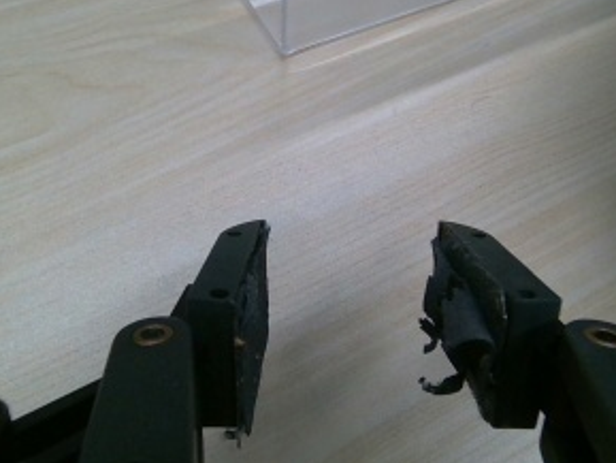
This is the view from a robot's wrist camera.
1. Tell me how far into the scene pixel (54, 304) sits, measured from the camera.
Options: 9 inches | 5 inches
5 inches
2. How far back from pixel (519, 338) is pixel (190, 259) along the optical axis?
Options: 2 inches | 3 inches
3 inches
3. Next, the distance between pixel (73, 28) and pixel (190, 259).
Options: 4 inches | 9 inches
4 inches
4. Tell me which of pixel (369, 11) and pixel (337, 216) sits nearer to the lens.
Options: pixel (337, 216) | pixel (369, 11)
pixel (337, 216)
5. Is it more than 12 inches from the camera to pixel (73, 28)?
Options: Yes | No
No
